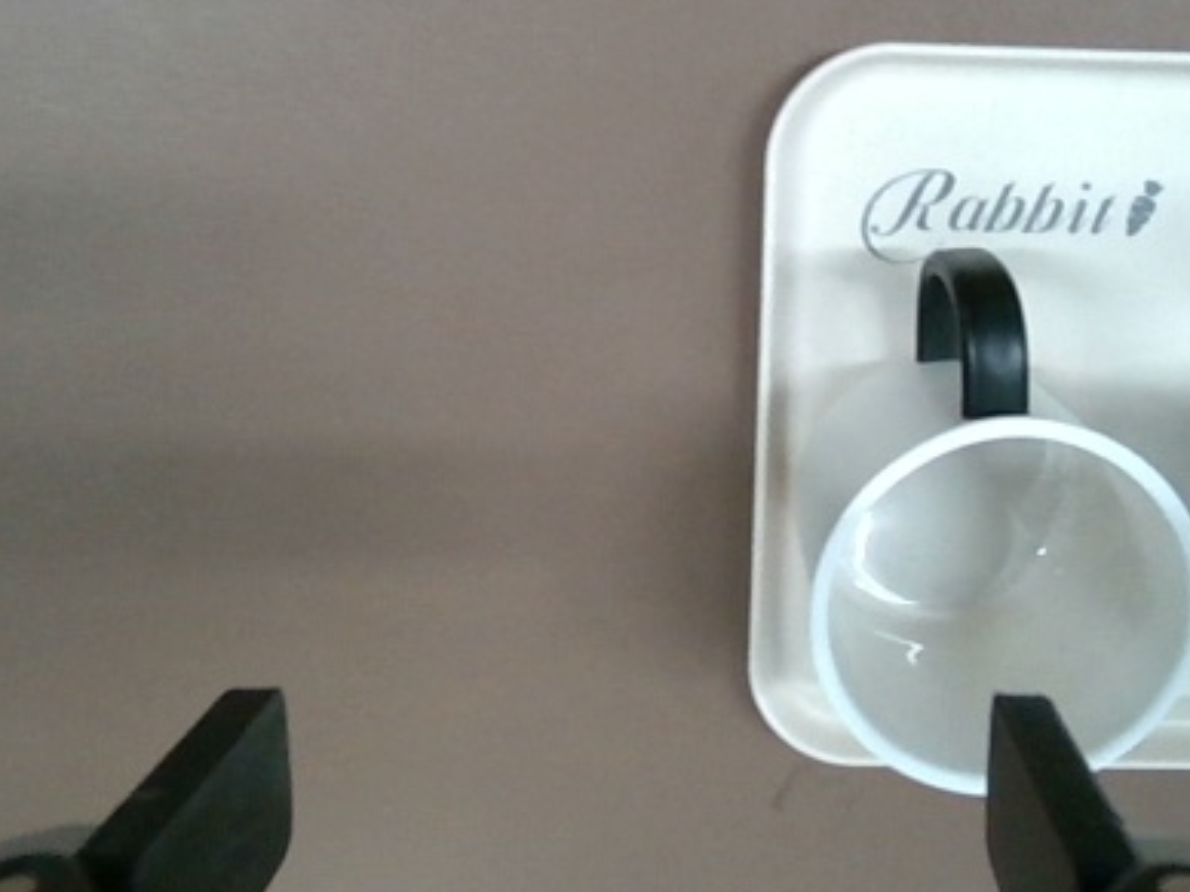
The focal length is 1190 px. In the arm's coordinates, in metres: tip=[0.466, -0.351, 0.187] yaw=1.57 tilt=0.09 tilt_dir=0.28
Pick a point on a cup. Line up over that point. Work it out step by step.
Cup: at (1004, 550)
Spot straight below the gripper: (662, 404)
Error right in the picture ~ 0.105 m
Error up in the picture ~ -0.049 m
Picture right, in the arm's axes = (cos(yaw), sin(yaw)) = (cos(1.57), sin(1.57)) = (0.001, 1.000)
Picture up, in the arm's axes = (-sin(yaw), cos(yaw)) = (-1.000, 0.001)
Move = error right * picture right + error up * picture up = 0.105 * (0.001, 1.000) + (-0.049) * (-1.000, 0.001) = (0.049, 0.105) m
Target = tip + move = (0.466, -0.351) + (0.049, 0.105) = (0.515, -0.246) m
Distance to move = sqrt(0.049**2 + 0.105**2) = 0.116 m
Lined up already (within 0.02 m)? 0.116 >= 0.02, so no
